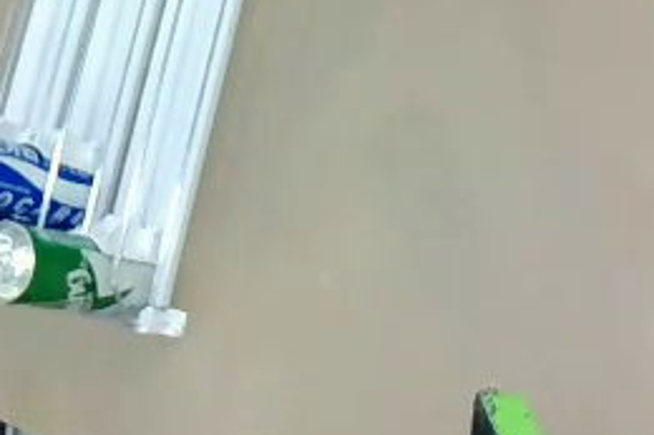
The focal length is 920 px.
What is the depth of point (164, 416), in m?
0.641
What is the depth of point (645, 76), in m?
0.519
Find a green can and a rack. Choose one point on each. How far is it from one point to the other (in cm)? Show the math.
Green can: pixel (28, 265), depth: about 54.8 cm
Rack: pixel (124, 18), depth: about 73.1 cm
Difference in the image plane: about 17.7 cm
Depth difference = 73.1 - 54.8 = 18.3 cm
Distance = sqrt(difference in the image plane^2 + depth difference^2) = sqrt(17.7^2 + 18.3^2) = 25.5 cm
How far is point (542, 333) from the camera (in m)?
0.519
